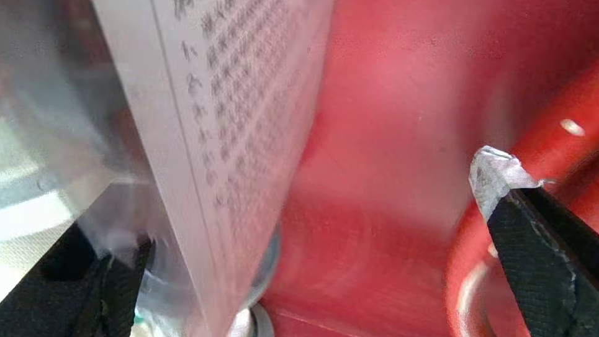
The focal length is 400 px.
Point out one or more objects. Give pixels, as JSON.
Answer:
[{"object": "unpinched inspection card", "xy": [238, 75]}]

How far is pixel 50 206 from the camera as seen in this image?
0.140m

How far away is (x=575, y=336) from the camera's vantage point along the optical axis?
0.078 metres

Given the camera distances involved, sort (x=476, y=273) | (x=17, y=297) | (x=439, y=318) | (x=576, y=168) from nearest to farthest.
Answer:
(x=17, y=297)
(x=576, y=168)
(x=476, y=273)
(x=439, y=318)

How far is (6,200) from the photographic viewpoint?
5.26 inches

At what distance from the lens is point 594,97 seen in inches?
4.61

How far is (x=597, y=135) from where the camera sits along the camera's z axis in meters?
0.118

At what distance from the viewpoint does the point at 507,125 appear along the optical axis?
19.0cm

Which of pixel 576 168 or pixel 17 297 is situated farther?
pixel 576 168

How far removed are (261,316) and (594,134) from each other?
1.246ft

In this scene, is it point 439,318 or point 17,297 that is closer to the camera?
point 17,297

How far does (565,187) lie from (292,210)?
0.192 m

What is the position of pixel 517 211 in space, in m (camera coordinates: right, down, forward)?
(0.052, 0.011, 0.097)

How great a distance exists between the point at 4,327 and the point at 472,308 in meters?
0.186

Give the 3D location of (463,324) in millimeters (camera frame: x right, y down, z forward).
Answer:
(80, 77, 196)

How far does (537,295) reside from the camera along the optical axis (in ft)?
0.297

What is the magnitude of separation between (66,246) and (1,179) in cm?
7.6

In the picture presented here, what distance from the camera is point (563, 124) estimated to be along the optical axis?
12.3cm
